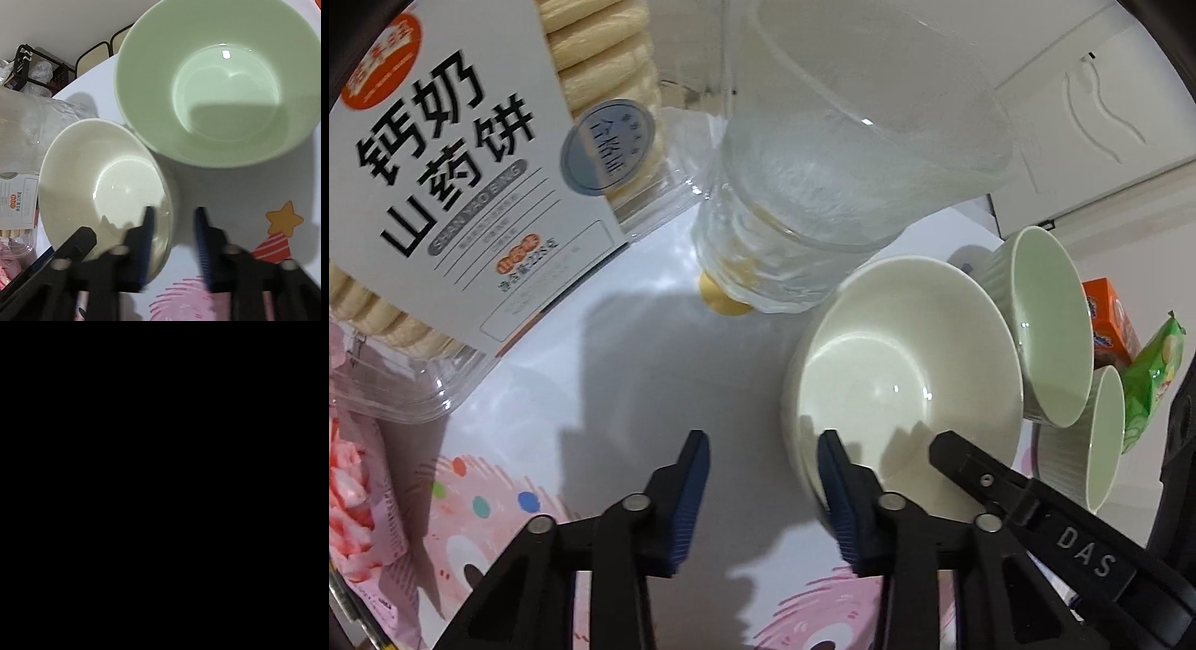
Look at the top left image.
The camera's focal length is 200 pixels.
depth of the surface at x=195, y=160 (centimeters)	8.4
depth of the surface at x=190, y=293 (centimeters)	14.1
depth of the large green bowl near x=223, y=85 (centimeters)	13.6
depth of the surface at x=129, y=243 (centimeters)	8.9
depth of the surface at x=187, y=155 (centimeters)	9.1
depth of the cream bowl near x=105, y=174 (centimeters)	17.5
